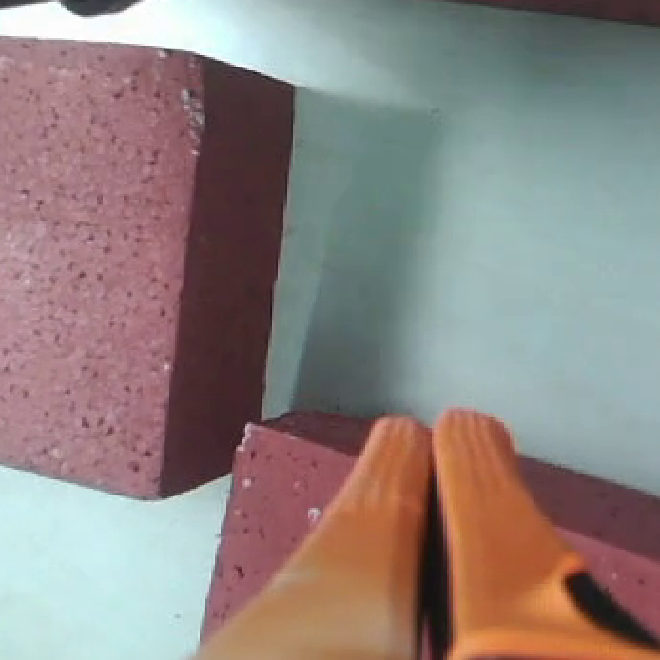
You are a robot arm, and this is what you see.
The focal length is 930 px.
Q: How far forward along the tool axis does the brick at pixel (59, 210) sit relative to the gripper's fingertips? Roughly is fine. Write numbers in words.
A: one hundred forty-two millimetres
Q: aim check on the brick at pixel (59, 210), tolerance 50 millimetres
Reply YES or NO.
A: NO
